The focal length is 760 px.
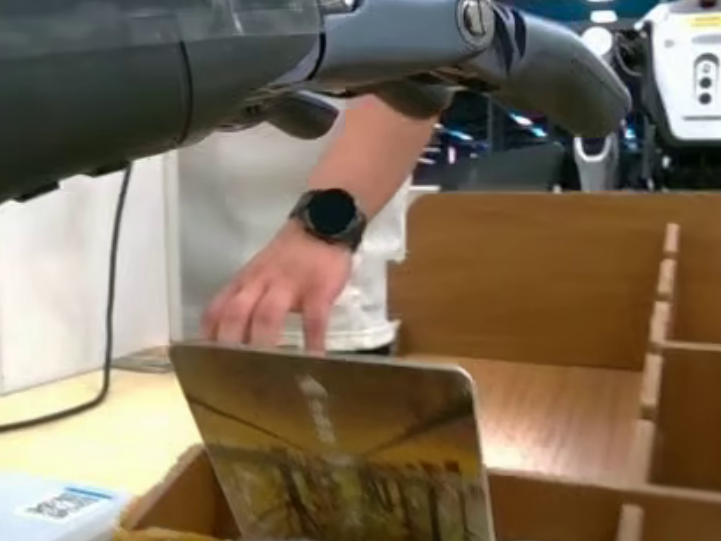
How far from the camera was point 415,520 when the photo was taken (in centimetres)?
13.8

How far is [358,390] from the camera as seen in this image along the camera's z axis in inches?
5.01

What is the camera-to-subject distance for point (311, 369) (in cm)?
12.8

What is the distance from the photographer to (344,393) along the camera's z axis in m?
0.129

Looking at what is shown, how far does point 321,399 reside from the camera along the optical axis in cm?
13.1

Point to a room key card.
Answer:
(334, 446)

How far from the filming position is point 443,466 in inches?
5.07
